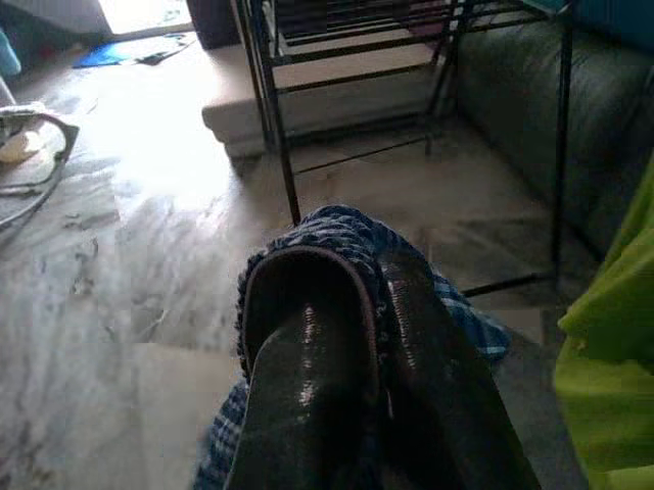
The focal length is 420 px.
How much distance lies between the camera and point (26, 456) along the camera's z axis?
2.372ft

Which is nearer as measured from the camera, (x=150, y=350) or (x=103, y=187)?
(x=150, y=350)

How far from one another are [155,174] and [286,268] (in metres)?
1.392

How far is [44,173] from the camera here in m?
1.387

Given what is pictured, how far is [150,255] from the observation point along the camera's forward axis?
1.051 meters

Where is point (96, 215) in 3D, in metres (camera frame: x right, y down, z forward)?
(-0.674, -0.084, 1.192)

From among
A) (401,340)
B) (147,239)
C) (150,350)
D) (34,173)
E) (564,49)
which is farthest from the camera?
(34,173)

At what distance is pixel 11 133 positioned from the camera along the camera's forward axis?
127.3cm

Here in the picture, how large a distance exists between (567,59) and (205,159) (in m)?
1.049

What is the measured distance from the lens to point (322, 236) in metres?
0.070

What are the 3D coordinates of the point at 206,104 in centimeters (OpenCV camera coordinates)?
(-36.5, -41.6, 122.5)

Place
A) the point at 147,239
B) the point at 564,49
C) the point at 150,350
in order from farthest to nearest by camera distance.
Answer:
the point at 147,239, the point at 150,350, the point at 564,49

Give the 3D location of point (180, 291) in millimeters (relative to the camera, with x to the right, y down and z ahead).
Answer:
(-345, 108, 956)

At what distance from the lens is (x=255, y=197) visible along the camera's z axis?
3.913ft

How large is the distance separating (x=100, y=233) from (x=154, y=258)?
0.717 feet

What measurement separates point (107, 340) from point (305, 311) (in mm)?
957

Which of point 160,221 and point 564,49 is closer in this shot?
point 564,49

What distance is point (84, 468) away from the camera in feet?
2.298

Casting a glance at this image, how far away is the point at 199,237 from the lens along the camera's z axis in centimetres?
108.7

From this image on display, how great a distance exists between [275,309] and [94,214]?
51.82 inches

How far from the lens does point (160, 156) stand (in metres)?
1.397

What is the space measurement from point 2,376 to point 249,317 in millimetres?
1036

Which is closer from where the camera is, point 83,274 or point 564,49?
point 564,49
